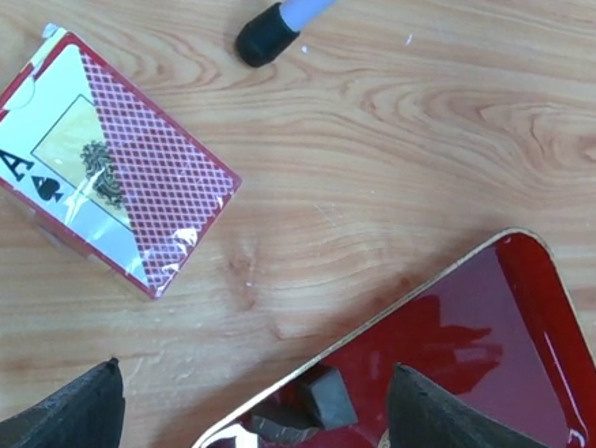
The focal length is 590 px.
Relative to the playing card, is the gripper on the right or the left in this photo? Right
Would going 10 inches forward leave the gripper's fingertips short of the playing card? No
